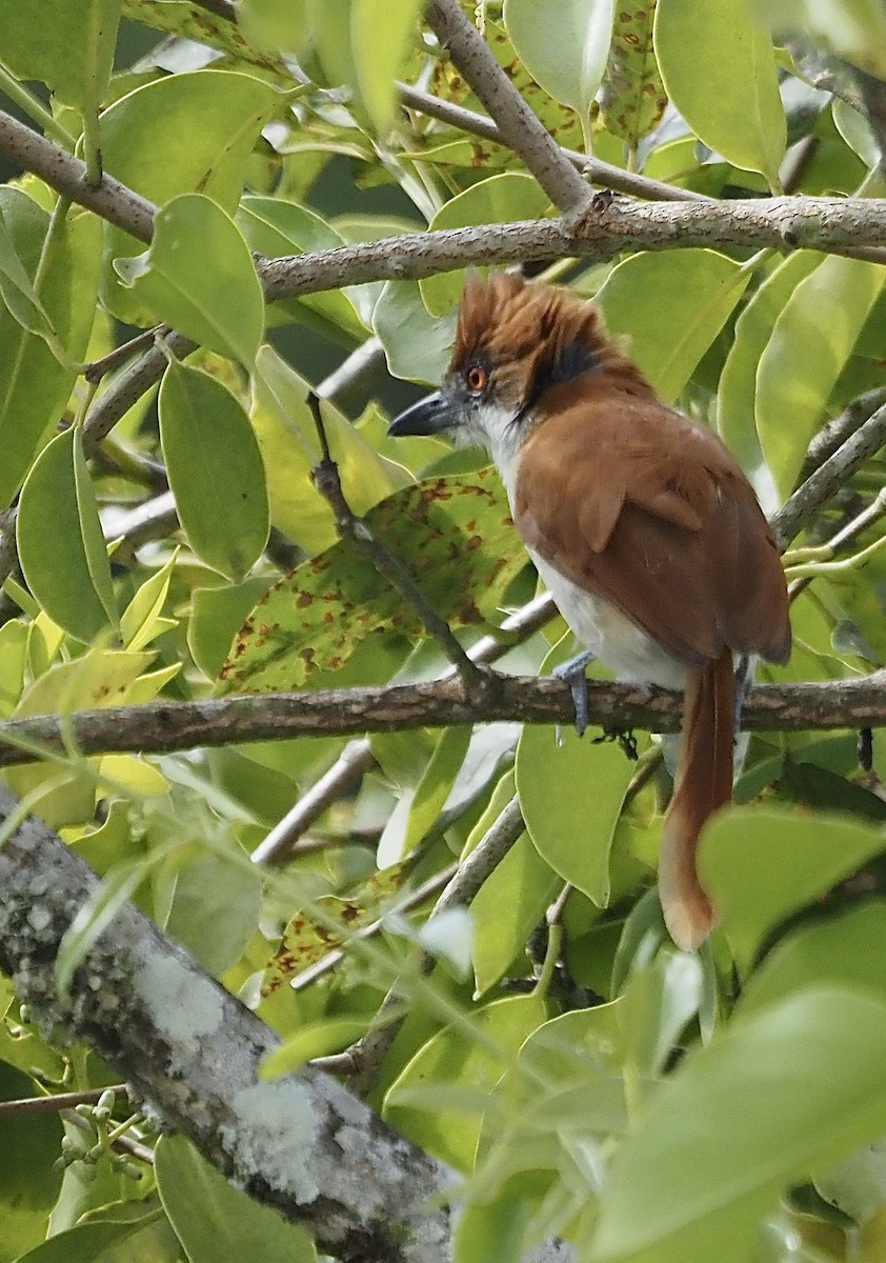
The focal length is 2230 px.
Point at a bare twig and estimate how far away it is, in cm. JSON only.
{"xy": [575, 157], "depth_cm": 58.4}
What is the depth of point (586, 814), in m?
0.553
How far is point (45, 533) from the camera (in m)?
0.541
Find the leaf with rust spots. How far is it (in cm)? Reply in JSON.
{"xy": [364, 601], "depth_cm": 58.2}
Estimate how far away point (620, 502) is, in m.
0.621
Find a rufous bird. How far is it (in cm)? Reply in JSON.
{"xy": [622, 530], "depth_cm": 61.7}
